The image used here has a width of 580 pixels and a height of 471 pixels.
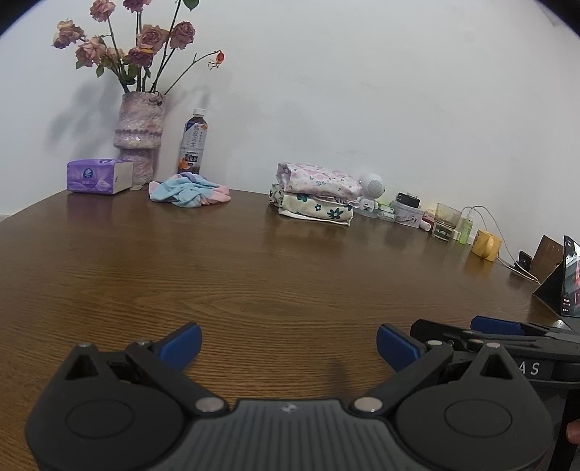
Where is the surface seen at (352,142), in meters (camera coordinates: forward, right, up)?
(0.772, 0.195, 0.373)

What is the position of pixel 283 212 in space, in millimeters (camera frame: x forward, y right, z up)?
(561, -14, 103)

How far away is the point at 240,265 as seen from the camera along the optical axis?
1.015 feet

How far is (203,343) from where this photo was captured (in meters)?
0.18

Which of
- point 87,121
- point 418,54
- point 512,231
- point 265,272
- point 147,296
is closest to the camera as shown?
point 147,296

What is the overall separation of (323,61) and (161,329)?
32.73 inches

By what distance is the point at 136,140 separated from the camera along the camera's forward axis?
53.8 centimetres

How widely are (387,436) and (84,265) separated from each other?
297 mm

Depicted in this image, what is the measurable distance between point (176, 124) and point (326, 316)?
0.70 meters

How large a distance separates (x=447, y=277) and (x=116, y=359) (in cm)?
50.4

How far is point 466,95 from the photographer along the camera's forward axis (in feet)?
2.44

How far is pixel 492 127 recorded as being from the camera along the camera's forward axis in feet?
2.68

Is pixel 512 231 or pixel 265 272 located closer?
pixel 265 272

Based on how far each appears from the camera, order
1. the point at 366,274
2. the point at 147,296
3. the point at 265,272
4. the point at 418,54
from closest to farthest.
the point at 147,296 → the point at 265,272 → the point at 366,274 → the point at 418,54

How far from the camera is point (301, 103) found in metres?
0.70

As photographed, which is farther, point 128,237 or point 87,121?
point 87,121

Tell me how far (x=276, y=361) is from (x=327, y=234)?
1.159 feet

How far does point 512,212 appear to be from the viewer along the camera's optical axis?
1018 mm

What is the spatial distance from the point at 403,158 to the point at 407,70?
33.1cm

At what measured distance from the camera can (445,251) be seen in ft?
2.05

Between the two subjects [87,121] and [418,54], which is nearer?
[87,121]

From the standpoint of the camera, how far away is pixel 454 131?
2.637 ft

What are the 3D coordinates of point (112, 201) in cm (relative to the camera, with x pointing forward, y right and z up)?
(43.7, -35.1, 11.9)
